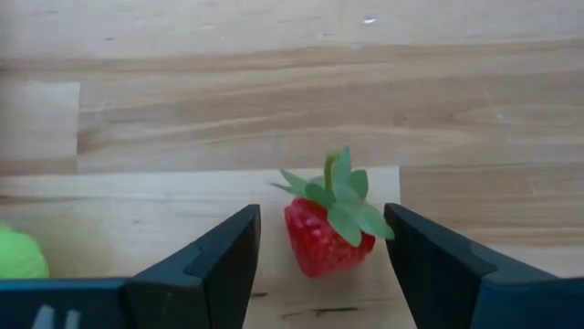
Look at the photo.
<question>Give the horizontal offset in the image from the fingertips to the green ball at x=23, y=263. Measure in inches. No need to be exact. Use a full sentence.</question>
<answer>Taken left-right from the claw, the green ball at x=23, y=263 is located 4 in left.</answer>
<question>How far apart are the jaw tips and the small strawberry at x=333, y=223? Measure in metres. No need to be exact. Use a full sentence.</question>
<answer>The Euclidean distance from the gripper fingertips to the small strawberry at x=333, y=223 is 0.02 m.</answer>
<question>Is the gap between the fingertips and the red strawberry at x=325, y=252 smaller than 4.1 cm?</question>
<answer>Yes</answer>
